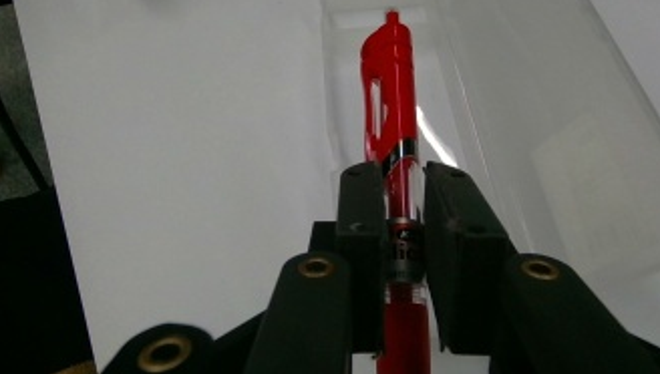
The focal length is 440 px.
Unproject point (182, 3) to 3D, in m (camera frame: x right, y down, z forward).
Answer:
(-0.102, -0.128, 0.303)

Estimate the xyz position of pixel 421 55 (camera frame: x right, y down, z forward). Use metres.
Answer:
(0.056, -0.081, 0.262)

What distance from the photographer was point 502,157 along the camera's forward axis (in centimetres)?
21.3

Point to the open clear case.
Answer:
(576, 155)

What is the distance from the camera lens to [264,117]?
0.25 metres

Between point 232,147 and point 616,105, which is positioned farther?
point 232,147

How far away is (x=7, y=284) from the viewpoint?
0.30m

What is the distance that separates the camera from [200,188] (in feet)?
0.74

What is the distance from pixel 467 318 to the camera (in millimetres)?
72

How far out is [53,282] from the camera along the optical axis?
302 mm

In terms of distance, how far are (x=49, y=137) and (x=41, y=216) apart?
4.56 inches

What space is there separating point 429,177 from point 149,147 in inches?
7.59

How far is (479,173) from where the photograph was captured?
0.22m

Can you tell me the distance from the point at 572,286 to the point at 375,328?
3.2 centimetres

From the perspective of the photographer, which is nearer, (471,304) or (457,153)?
(471,304)

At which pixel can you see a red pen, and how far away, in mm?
[391,89], 108 mm

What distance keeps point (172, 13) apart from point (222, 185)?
14.8 cm

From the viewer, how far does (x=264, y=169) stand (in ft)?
0.75

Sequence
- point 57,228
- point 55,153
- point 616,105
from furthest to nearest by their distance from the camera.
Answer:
point 57,228
point 55,153
point 616,105
